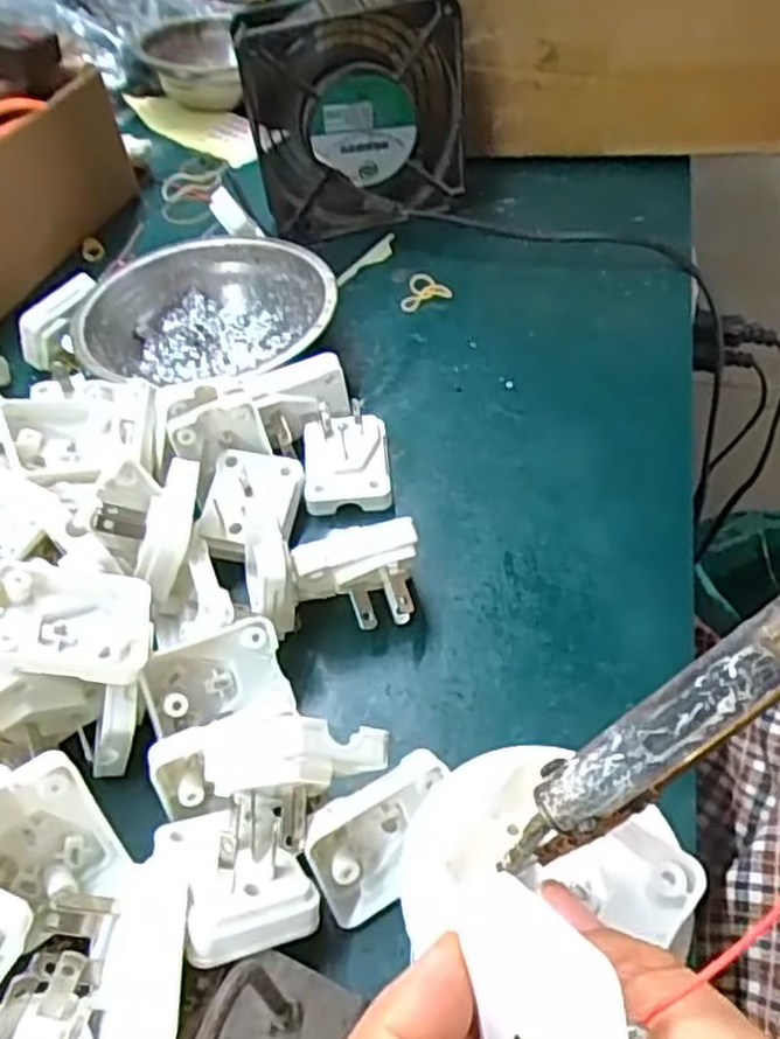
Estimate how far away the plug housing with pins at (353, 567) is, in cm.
31.0
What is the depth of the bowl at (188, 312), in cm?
42.1
